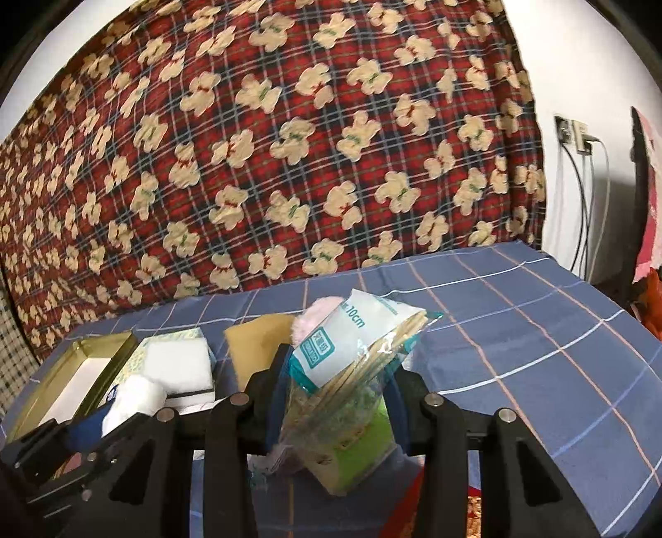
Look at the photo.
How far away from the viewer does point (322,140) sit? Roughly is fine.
0.35 m.
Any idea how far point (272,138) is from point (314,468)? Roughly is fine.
0.40 m.
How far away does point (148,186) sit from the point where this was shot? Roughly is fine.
0.32 m.
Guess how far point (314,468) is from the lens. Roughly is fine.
0.12 m.
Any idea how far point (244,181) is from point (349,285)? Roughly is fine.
0.23 m.
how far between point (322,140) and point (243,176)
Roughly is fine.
0.14 m.
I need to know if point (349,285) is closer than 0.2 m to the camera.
Nope.
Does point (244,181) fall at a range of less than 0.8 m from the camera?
Yep.
